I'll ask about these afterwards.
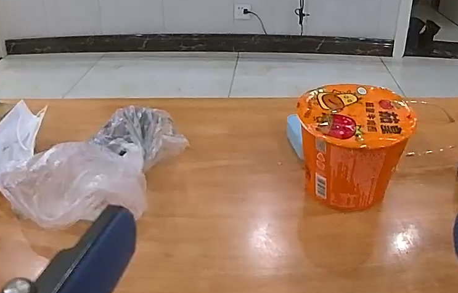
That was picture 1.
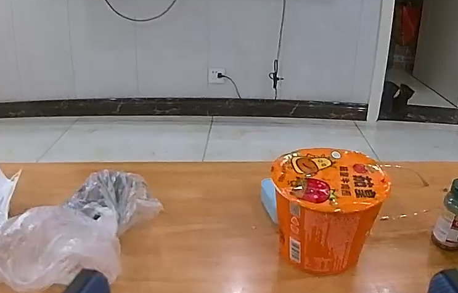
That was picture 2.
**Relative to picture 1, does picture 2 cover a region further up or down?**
Up

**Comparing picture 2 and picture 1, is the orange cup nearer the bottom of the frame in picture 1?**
No

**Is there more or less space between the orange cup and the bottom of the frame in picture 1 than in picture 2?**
More

